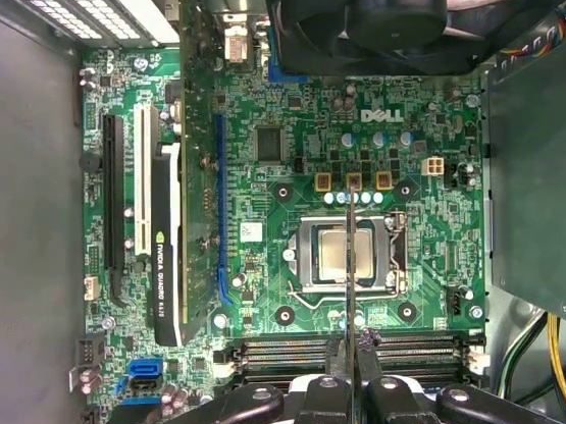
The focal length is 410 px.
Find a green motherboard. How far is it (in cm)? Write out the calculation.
Position in the image: (263, 160)
Opposite edges: (85, 219), (482, 215)
Size in the image = sqrt((482 - 85)**2 + (219 - 215)**2) = 397 px
Actual size ~ 24.2 cm
Depth = focal length * actual size / size in the image = 410 * 24.2 / 397 = 25.0 cm
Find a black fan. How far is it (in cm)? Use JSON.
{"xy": [363, 12], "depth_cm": 14.1}
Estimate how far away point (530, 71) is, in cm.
21.2
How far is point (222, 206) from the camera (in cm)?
23.9
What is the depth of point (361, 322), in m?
0.247
